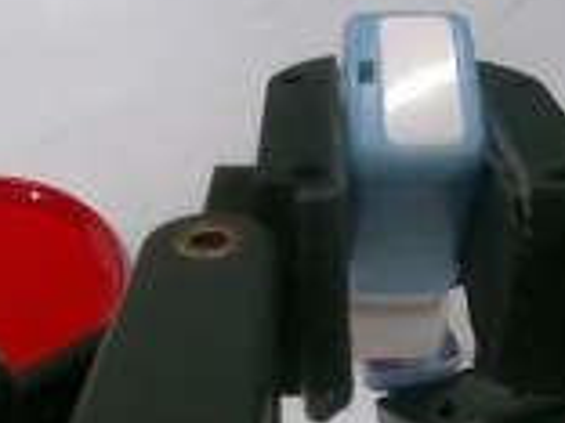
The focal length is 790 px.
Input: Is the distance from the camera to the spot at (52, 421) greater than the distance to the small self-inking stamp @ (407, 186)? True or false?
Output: false
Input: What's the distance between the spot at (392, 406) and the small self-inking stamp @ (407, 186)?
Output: approximately 51 millimetres
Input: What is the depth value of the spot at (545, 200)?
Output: approximately 79 millimetres
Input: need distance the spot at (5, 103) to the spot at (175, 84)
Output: approximately 62 millimetres
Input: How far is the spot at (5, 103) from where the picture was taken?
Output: approximately 283 millimetres
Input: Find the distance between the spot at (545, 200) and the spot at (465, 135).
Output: approximately 18 millimetres
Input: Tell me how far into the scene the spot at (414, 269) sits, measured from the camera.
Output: approximately 106 millimetres
